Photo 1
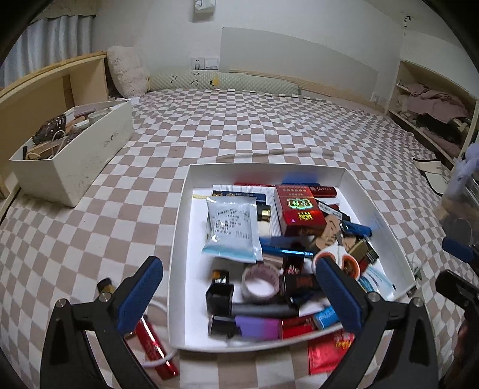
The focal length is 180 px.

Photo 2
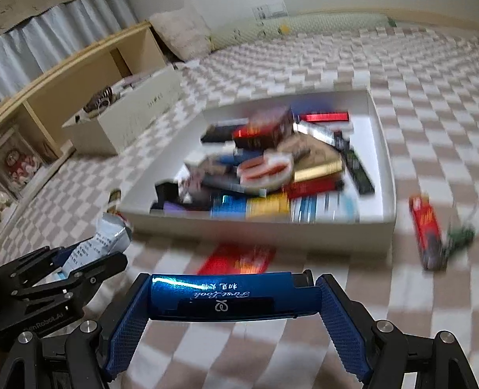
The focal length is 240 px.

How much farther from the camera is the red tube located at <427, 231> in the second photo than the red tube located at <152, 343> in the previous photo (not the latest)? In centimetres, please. 2.8
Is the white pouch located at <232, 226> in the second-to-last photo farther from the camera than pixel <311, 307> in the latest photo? yes
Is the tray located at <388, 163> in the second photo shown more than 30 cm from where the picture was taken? no
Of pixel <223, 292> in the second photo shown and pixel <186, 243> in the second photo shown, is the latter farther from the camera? yes
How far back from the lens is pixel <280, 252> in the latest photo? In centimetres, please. 21.9
